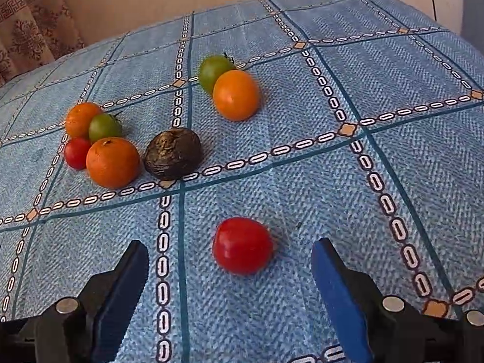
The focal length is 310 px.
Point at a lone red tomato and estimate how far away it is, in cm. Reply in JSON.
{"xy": [243, 246], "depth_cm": 13.6}
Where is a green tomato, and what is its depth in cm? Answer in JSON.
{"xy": [214, 73], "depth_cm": 24.7}
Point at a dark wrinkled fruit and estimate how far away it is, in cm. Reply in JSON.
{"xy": [174, 153], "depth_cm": 19.4}
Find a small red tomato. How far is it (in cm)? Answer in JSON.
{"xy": [78, 152], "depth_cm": 23.0}
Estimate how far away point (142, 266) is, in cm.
10.6
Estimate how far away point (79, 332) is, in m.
0.065
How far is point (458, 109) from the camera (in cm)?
17.8
